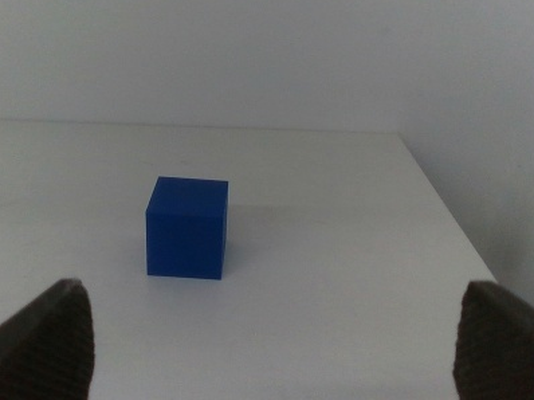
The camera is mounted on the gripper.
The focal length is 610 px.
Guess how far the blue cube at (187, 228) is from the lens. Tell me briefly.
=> Along the camera's viewing axis, the blue cube at (187, 228) is 0.396 m out.
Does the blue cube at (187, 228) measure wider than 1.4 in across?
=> yes
